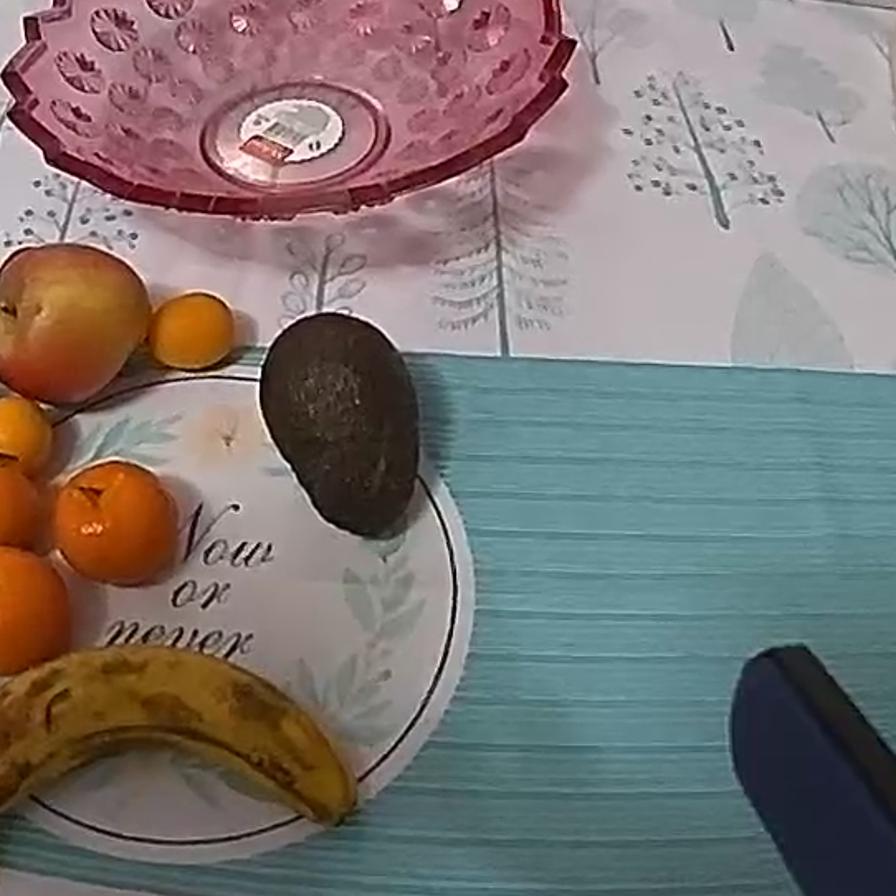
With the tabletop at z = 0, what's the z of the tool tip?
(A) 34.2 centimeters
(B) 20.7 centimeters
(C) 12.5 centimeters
(B)
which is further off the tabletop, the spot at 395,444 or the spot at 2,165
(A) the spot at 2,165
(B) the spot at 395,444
(B)
